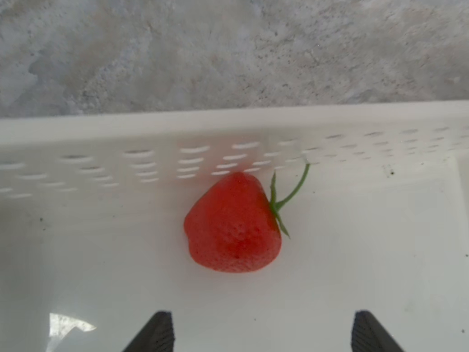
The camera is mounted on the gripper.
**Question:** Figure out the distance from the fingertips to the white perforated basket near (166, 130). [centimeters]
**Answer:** 6

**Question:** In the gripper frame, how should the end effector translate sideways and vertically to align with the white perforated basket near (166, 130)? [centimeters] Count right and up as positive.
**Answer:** [-2, 6]

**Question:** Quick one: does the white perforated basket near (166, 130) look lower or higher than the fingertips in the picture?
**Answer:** higher

